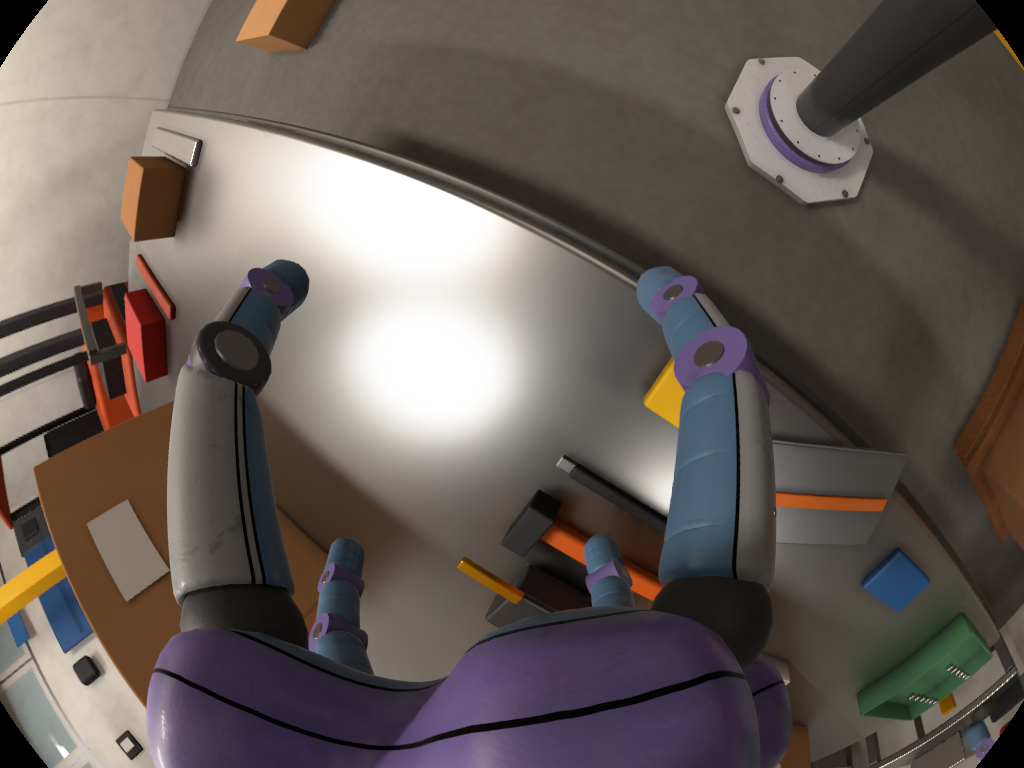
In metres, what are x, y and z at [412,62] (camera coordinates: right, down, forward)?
(-0.398, -1.286, 1.010)

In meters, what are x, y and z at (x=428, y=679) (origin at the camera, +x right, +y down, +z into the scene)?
(-0.202, 0.716, 0.659)

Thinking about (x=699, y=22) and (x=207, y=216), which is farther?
(x=699, y=22)

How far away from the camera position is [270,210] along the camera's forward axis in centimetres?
38.7

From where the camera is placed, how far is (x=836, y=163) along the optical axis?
1.926 ft

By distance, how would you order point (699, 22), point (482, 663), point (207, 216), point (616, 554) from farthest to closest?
point (699, 22) > point (207, 216) > point (616, 554) > point (482, 663)

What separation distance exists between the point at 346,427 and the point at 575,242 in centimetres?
35.9

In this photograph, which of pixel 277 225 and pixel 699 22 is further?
pixel 699 22

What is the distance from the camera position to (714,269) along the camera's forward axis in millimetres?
946

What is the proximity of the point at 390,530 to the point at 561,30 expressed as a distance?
4.961 feet

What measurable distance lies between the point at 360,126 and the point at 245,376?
1.65 metres

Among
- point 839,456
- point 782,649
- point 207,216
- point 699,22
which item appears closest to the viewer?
point 839,456

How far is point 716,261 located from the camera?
93.6 centimetres

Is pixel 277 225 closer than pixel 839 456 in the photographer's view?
No

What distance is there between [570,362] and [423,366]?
0.15 metres

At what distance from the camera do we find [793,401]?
0.25m

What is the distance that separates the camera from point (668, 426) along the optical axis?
302 millimetres

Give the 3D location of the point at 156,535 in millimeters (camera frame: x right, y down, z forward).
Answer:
(-638, 272, 384)

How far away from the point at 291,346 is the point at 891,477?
74.8cm

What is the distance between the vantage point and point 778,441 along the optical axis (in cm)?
26.2

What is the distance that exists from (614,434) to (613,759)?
1.046 feet

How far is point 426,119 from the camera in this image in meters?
1.08

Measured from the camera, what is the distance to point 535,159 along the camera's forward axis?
102.0 centimetres
